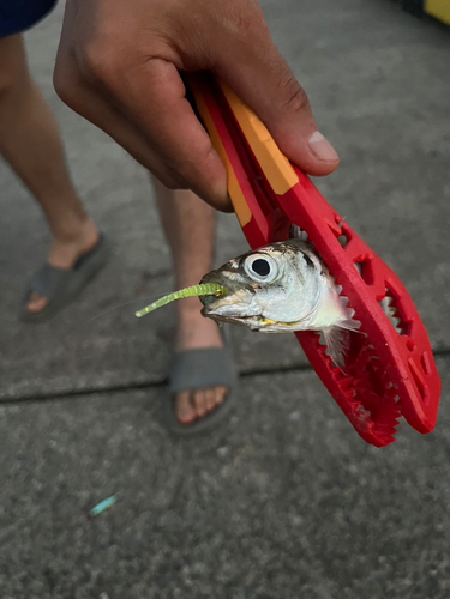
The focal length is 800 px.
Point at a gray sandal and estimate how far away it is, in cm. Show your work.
Pixel: (202, 379)
Endpoints: (180, 434), (217, 348)
Size in pixels = √((217 - 180)² + (434 - 348)²) = 94 px
True size ≈ 14.0 cm
Depth = focal length · true size / size in pixels = 800 · 14.0 / 94 = 119.1 cm
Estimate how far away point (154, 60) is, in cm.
80.2
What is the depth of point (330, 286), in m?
0.79
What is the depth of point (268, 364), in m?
1.22
